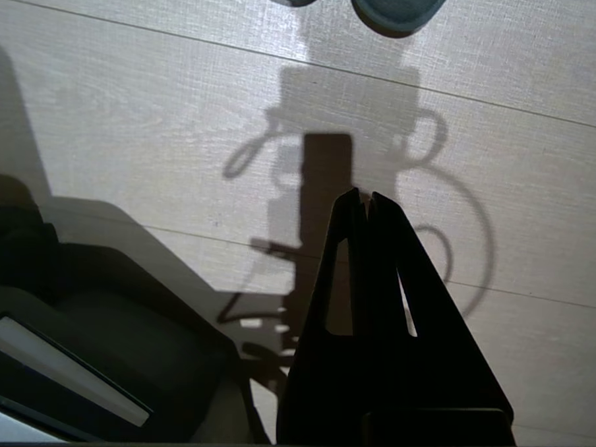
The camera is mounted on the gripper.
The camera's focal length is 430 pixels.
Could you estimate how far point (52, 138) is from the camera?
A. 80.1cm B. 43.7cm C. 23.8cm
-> B
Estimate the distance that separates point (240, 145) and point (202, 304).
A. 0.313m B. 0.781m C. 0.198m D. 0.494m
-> C
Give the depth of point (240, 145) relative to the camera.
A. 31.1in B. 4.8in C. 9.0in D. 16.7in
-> D
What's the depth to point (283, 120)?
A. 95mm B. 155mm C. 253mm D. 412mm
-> D
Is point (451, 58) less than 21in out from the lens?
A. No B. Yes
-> B
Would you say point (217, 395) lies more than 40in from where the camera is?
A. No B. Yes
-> A
